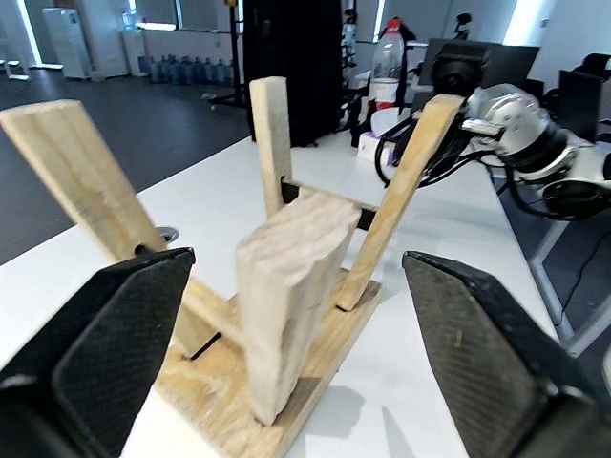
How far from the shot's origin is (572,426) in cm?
4.4

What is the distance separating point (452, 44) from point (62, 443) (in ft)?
1.058

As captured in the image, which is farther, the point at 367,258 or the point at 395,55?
the point at 395,55

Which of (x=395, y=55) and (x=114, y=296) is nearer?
(x=114, y=296)

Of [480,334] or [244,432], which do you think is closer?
[480,334]

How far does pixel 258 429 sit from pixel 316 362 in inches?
2.81

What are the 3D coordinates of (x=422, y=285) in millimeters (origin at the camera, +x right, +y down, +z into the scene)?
(35, 12, 87)

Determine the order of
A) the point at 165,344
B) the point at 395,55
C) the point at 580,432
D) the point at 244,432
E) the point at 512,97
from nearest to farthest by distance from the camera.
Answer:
the point at 580,432
the point at 165,344
the point at 244,432
the point at 512,97
the point at 395,55

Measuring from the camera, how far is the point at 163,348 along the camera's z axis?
83 mm

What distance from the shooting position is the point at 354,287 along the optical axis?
29.0 centimetres

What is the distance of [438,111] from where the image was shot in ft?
0.647

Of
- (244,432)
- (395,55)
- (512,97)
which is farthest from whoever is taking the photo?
(395,55)

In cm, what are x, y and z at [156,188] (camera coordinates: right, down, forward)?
(-30.3, -11.3, 58.1)

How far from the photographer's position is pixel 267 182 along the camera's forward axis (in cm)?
27.5

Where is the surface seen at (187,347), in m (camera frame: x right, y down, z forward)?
(-0.102, 0.088, 0.247)

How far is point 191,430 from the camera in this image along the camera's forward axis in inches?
8.92

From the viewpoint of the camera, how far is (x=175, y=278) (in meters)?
0.089

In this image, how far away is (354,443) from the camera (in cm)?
22.7

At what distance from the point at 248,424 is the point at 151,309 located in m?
0.182

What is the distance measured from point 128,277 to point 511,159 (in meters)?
0.407

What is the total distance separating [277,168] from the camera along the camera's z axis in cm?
26.6

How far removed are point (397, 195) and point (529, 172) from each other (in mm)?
230

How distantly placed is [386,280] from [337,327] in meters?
0.129
